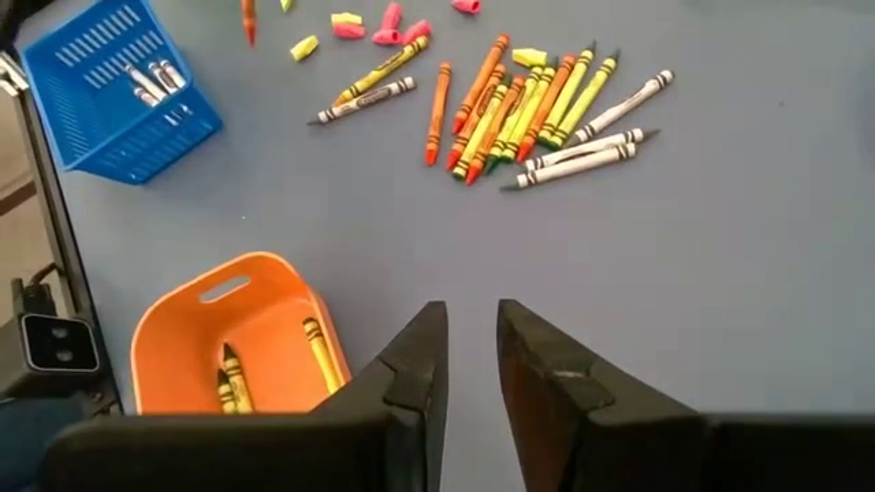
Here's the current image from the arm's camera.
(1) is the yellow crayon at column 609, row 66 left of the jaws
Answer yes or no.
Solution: No.
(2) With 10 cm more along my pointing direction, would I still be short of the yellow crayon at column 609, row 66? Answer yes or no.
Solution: Yes.
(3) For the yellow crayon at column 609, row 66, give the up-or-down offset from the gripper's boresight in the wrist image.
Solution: Up 6.3 cm.
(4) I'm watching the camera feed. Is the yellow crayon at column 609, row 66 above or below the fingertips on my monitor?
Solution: Above.
